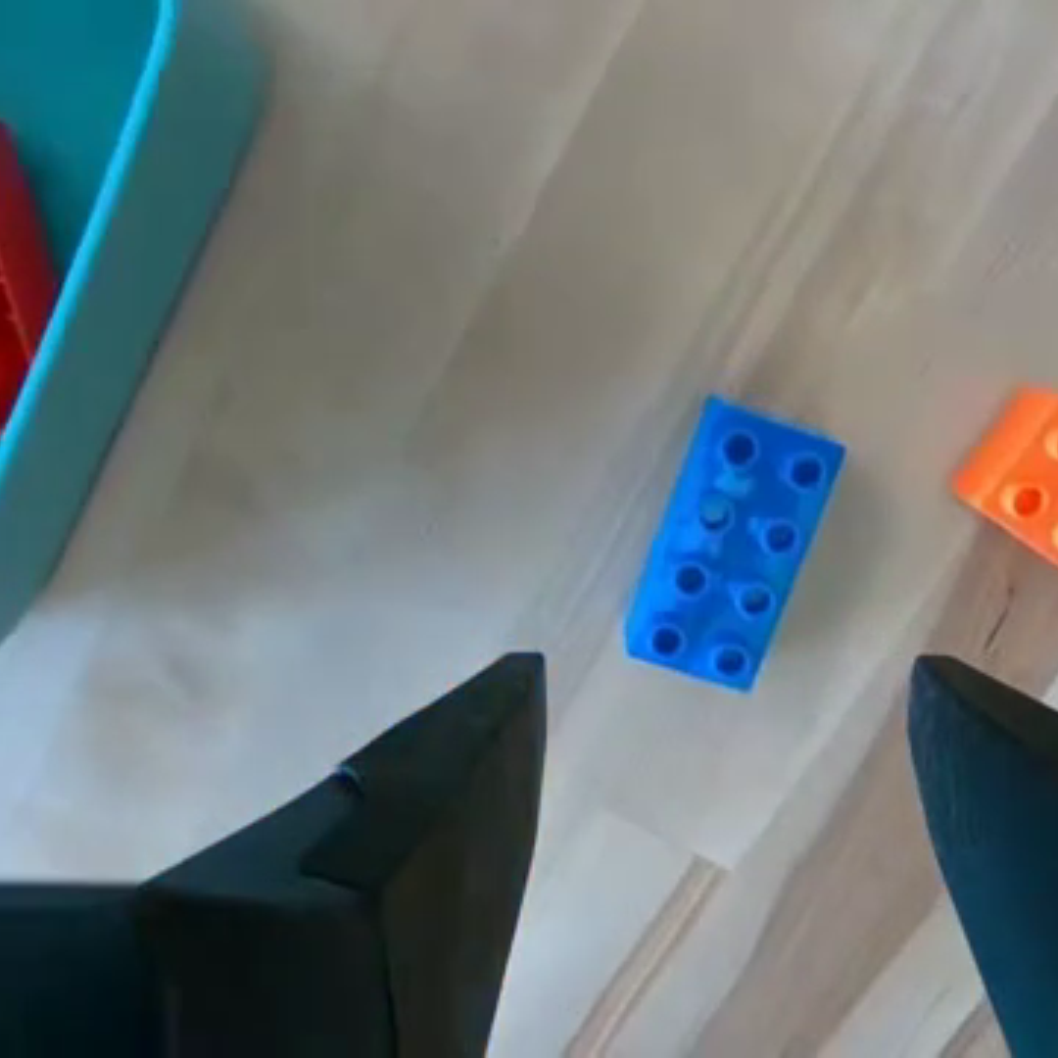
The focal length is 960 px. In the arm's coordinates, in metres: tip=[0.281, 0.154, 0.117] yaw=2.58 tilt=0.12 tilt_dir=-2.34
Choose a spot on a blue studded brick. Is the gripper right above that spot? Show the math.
Blue studded brick: at (736, 545)
Where the gripper would land: (694, 511)
Gap right in the picture ~ 0.010 m
Gap up in the picture ~ -0.009 m
Picture right, in the arm's axes = (cos(yaw), sin(yaw)) = (cos(2.58), sin(2.58)) = (-0.846, 0.533)
Picture up, in the arm's axes = (-sin(yaw), cos(yaw)) = (-0.533, -0.846)
Move = gap right * picture right + gap up * picture up = 0.010 * (-0.846, 0.533) + (-0.009) * (-0.533, -0.846) = (-0.004, 0.013) m
Goal = tip + move = (0.281, 0.154) + (-0.004, 0.013) = (0.277, 0.167) m
Length of the move = sqrt((-0.004)**2 + 0.013**2) = 0.014 m
Lined up (within 0.02 m)? 0.014 < 0.02, so yes
